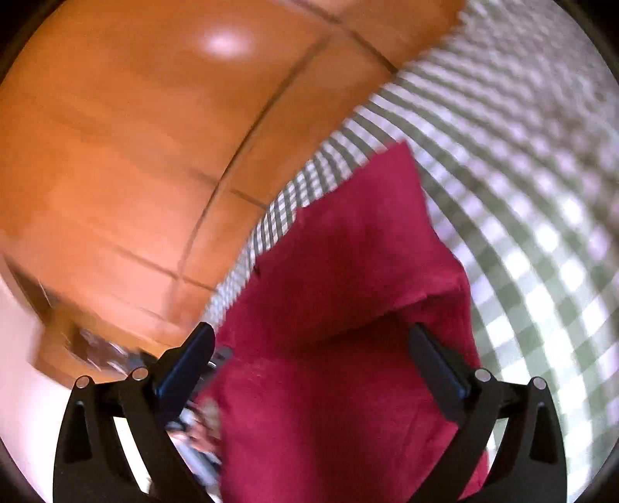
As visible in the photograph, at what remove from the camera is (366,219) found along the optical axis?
0.22 metres

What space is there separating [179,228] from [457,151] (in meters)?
0.61

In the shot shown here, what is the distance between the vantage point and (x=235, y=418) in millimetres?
299

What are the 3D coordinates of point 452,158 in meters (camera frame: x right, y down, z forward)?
(0.134, -0.093, 0.180)

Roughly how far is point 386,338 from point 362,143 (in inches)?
9.80

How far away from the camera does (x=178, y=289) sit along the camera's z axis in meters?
0.74

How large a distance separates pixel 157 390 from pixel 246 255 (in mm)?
480

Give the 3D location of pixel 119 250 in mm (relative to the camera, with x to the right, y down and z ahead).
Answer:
(-604, -24, 584)

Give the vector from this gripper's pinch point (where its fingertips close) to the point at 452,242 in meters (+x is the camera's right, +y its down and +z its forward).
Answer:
(0.105, -0.048, 0.023)

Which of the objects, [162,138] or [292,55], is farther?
[162,138]

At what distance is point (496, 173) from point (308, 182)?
31.1 cm

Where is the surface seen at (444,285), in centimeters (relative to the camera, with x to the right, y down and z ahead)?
(8.8, 1.7, 13.6)

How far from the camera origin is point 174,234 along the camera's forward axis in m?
0.56

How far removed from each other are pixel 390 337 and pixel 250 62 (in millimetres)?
436

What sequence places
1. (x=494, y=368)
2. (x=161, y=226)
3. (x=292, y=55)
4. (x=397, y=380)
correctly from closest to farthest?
(x=494, y=368)
(x=397, y=380)
(x=292, y=55)
(x=161, y=226)

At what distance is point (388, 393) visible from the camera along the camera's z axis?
147 millimetres

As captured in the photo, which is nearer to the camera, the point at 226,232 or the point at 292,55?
the point at 292,55

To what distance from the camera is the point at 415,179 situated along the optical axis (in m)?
0.20

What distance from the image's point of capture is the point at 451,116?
0.19 m

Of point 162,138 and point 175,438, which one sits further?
point 162,138

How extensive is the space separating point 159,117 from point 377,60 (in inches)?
16.30

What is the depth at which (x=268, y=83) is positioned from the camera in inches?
12.67

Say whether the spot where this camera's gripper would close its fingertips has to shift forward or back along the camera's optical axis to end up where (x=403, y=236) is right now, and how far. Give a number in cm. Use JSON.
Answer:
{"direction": "forward", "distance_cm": 5.5}

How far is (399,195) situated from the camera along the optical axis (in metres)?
0.20

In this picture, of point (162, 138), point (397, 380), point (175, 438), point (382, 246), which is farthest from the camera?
point (162, 138)

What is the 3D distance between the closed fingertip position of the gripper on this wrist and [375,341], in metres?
0.08

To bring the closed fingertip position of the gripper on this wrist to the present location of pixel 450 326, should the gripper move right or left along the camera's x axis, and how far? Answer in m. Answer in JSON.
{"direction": "right", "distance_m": 0.091}
